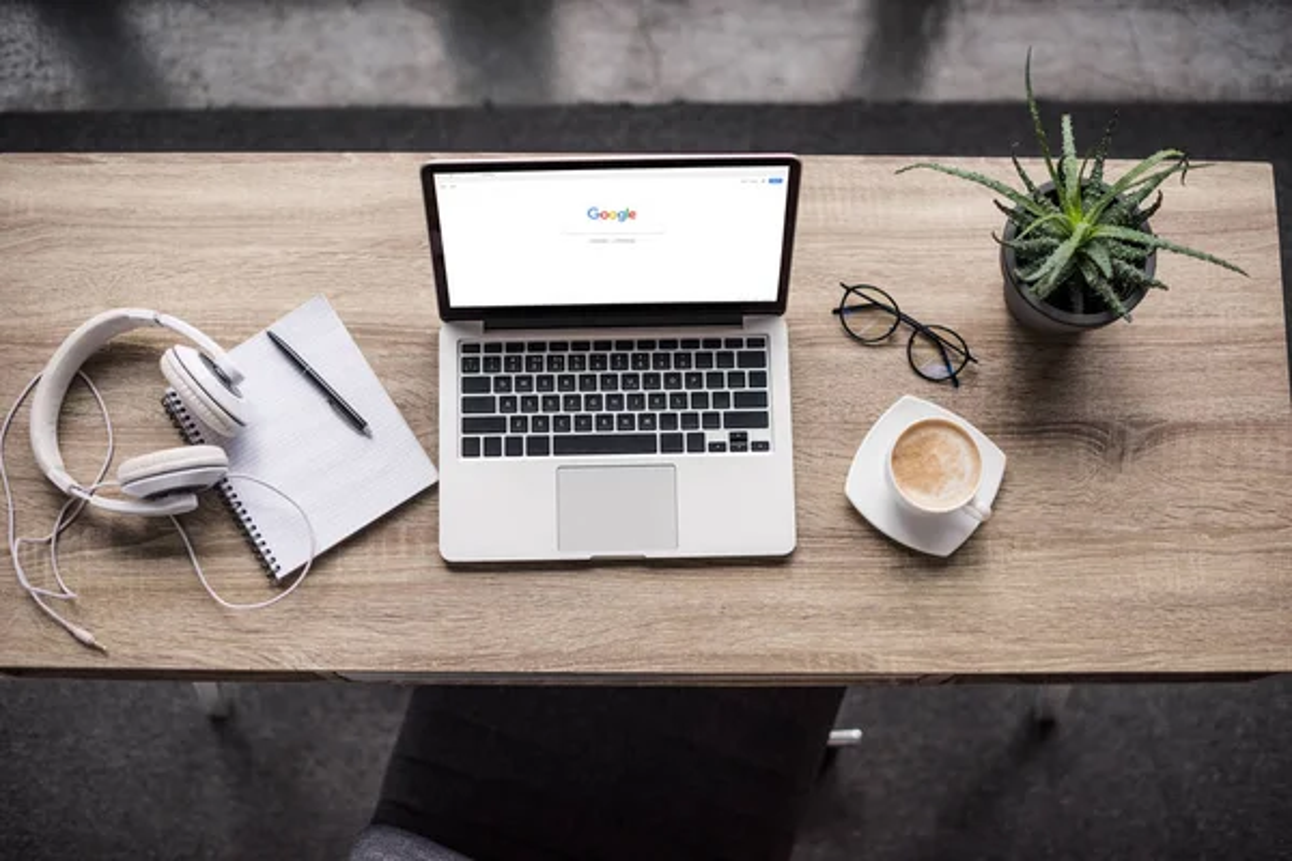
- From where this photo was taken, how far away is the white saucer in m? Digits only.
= 1.72
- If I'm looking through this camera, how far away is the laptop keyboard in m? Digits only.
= 1.74
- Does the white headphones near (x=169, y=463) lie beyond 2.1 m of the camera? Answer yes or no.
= No
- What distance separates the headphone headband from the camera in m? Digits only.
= 1.74
